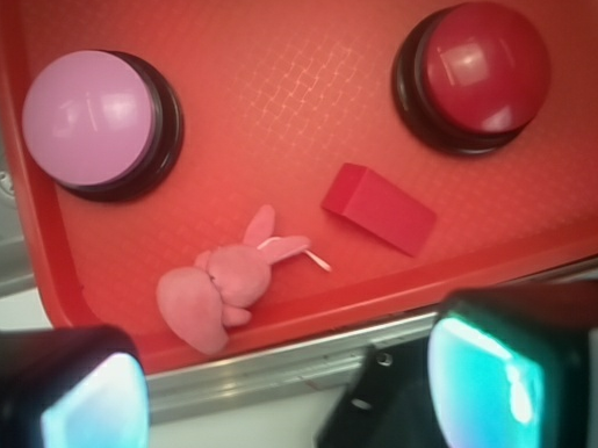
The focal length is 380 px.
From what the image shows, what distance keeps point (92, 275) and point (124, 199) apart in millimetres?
51

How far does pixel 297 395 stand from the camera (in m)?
0.225

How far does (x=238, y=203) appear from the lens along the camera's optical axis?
22.7 centimetres

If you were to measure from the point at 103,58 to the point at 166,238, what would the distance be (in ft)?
0.342

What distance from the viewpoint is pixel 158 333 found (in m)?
0.226

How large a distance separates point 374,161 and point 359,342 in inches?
4.20

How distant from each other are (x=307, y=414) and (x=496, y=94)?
0.211 meters

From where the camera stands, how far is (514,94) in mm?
201

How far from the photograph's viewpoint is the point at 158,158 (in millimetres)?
209

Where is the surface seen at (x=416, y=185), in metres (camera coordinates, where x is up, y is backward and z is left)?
(0.024, -0.232, -0.071)

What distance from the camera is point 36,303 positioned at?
0.740ft

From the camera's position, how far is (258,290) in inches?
8.03

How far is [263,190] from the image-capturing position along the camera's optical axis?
227mm

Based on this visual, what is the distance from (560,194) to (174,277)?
0.783ft

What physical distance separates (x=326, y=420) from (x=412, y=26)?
9.48 inches

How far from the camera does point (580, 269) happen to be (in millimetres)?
231

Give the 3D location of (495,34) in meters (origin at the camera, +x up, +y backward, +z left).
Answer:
(0.102, -0.197, -0.106)

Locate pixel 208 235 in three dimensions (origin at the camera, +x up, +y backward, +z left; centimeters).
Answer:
(-0.7, -22.7, 5.4)
